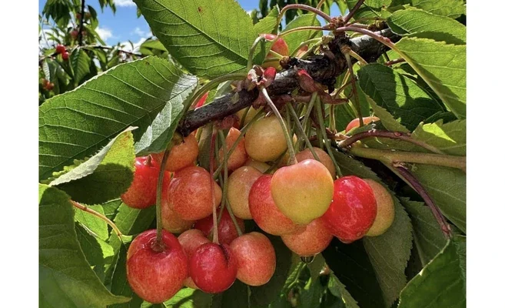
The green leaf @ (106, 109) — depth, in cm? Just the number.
28.9
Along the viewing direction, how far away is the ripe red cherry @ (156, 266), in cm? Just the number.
28.1
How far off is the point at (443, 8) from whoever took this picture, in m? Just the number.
0.391
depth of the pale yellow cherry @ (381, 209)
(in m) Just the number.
0.290
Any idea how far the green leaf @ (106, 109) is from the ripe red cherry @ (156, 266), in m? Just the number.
0.059
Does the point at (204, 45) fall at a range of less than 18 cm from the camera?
nope
